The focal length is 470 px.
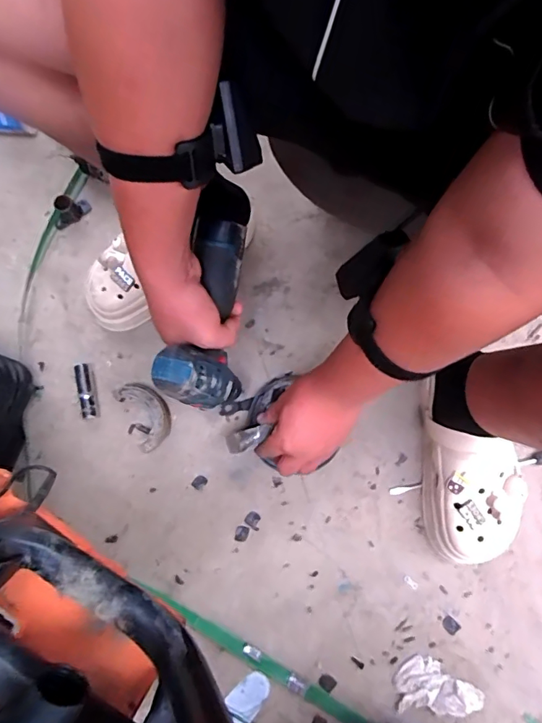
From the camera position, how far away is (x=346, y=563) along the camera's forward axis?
24.48 inches

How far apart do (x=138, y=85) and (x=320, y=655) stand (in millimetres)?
645

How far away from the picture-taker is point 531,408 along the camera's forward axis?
371mm

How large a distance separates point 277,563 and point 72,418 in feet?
1.142

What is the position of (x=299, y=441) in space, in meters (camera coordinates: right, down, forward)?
(0.030, 0.083, 0.494)

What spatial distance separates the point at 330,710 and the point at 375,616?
124 mm

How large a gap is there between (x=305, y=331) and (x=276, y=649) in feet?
1.392

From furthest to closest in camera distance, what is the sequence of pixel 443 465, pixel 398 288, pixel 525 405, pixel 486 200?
pixel 443 465 → pixel 525 405 → pixel 398 288 → pixel 486 200

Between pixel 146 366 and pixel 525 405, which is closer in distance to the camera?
pixel 525 405

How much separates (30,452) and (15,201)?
16.02 inches

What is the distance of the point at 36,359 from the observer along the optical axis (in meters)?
0.701

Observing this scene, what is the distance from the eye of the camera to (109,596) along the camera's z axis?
1.168ft

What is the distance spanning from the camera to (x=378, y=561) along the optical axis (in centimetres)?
62.4

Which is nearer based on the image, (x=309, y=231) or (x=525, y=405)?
(x=525, y=405)

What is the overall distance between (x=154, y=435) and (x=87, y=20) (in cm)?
48.4

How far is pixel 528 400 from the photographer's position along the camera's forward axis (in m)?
0.381

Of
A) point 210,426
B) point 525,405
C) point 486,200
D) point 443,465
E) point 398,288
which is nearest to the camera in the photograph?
point 486,200

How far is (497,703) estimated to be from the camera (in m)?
0.584

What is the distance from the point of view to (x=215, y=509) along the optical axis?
0.647 m

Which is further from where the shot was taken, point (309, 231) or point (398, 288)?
point (309, 231)

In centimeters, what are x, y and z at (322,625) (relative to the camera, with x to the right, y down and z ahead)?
(6.6, 34.0, 60.8)

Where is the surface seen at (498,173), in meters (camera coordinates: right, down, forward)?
(0.114, -0.095, 0.237)

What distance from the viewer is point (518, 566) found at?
24.05 inches
